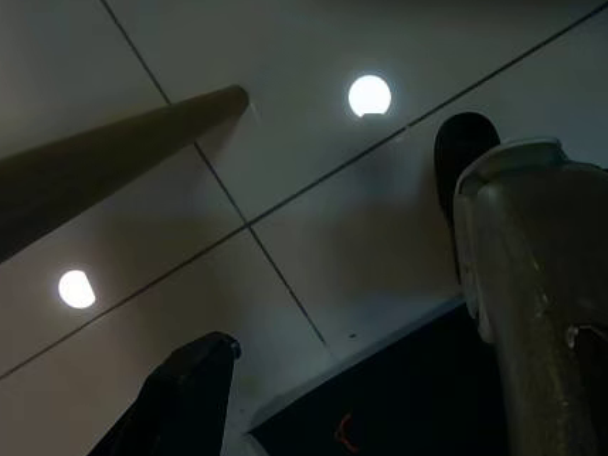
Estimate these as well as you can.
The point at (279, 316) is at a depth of 66.6 cm.
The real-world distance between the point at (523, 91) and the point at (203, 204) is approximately 36.5 cm.
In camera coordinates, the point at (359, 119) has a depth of 62.3 cm.
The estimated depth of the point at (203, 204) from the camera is 65.6 cm.
